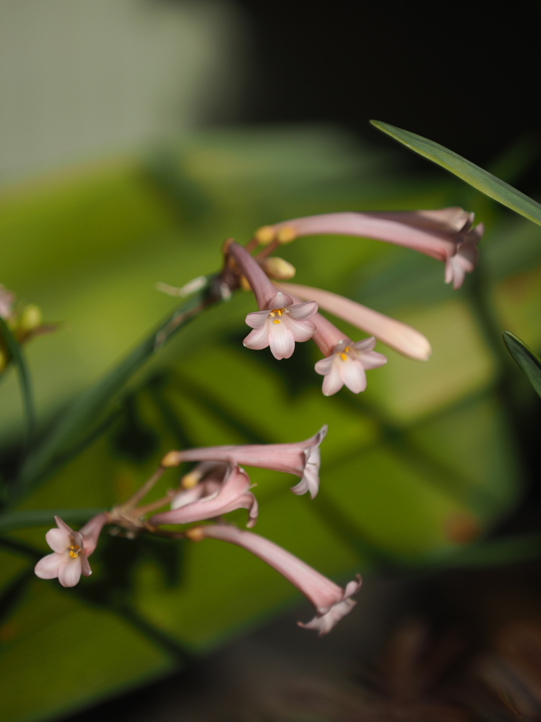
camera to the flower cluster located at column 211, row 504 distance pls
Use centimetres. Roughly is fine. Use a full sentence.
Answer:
From where the picture was taken, the flower cluster located at column 211, row 504 is about 10cm away.
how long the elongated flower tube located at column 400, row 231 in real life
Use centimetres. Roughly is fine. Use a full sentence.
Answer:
Measured end to end, the elongated flower tube located at column 400, row 231 is approximately 4cm.
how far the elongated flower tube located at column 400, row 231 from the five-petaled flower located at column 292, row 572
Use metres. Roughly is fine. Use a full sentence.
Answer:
The Euclidean distance from the elongated flower tube located at column 400, row 231 to the five-petaled flower located at column 292, row 572 measures 0.06m.
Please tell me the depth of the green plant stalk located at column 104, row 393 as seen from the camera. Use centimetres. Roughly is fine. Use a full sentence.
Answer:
The camera sees the green plant stalk located at column 104, row 393 at a depth of 12cm.
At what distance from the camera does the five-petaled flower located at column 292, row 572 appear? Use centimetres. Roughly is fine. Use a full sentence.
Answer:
Along the camera's viewing axis, the five-petaled flower located at column 292, row 572 is 11cm out.
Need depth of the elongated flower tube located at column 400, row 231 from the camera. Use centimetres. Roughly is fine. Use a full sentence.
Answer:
The range from the camera to the elongated flower tube located at column 400, row 231 is 12cm.
